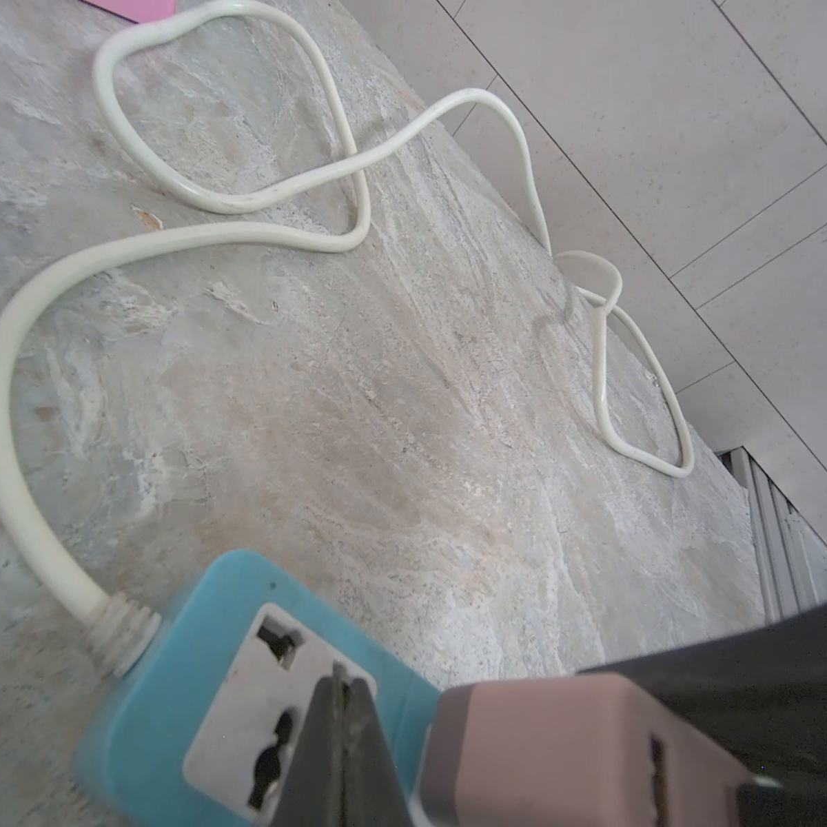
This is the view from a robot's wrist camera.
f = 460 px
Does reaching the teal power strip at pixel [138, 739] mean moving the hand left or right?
Left
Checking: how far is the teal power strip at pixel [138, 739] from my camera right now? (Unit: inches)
Approx. 3.3 in
